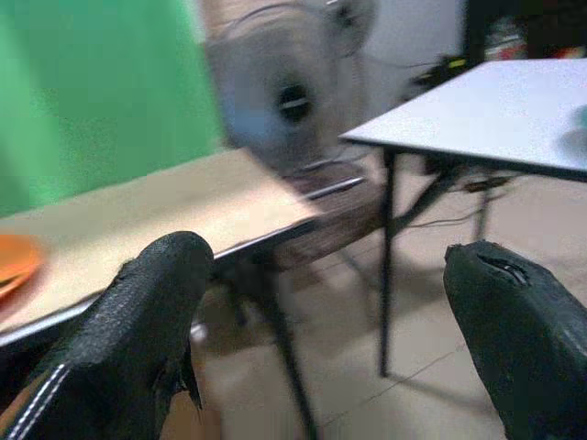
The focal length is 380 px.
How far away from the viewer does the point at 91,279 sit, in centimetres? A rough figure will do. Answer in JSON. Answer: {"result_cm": 42}
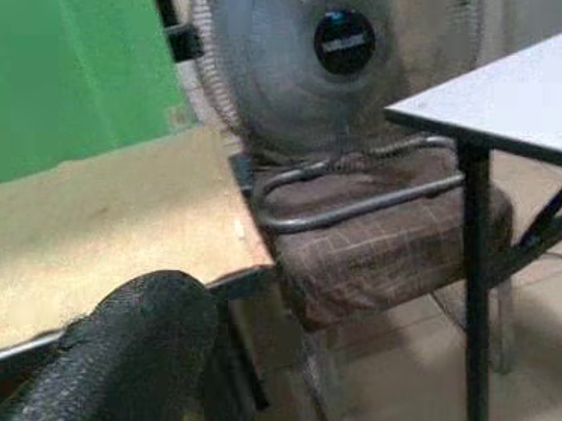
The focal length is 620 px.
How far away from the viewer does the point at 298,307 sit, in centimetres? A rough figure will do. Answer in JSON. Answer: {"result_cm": 93}
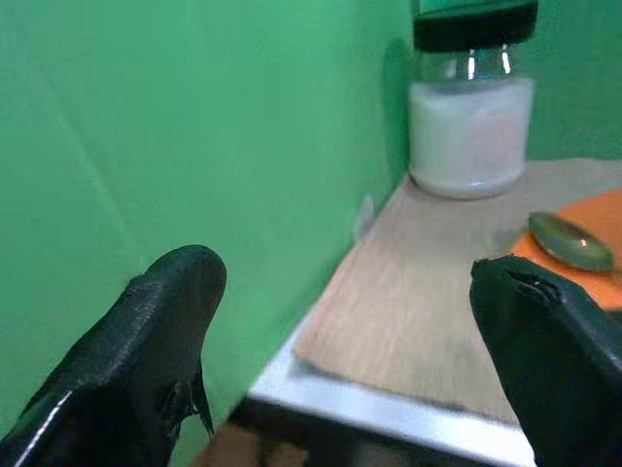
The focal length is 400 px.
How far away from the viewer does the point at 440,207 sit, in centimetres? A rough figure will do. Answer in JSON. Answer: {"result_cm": 36}
